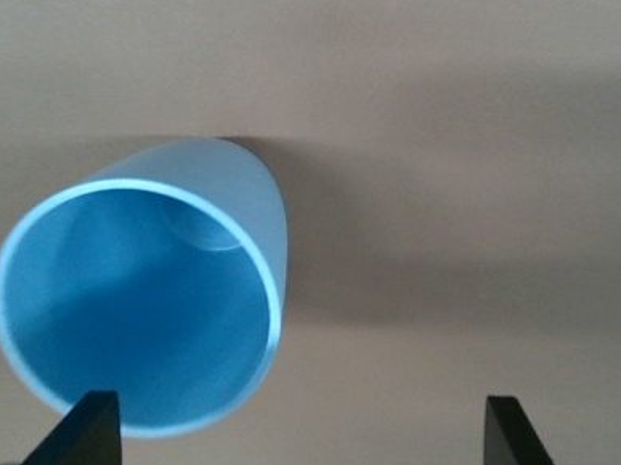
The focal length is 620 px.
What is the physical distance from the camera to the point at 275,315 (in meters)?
0.171

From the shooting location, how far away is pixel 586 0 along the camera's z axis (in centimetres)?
23.5

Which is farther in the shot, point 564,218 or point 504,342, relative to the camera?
point 504,342

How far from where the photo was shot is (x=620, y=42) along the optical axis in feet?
0.788

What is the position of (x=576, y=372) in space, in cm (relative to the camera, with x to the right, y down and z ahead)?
(12.7, 6.7, 29.4)

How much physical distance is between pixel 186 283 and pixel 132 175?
9.6 centimetres

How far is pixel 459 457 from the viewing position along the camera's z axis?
0.314 metres

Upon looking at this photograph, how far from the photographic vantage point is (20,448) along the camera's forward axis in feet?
1.071

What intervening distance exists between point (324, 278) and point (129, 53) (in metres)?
0.128

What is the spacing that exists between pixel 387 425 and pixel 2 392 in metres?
0.187

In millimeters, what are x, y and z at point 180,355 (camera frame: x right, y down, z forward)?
(-44, 41, 218)

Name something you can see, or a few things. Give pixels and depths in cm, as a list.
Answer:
- cup (146, 302): 24.0 cm

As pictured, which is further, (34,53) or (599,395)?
(599,395)

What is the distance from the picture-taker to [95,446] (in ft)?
0.468

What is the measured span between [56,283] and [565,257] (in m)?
0.207

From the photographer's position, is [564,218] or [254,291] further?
[564,218]

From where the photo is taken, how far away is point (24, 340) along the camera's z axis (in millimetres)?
183

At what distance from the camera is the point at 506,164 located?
261 millimetres
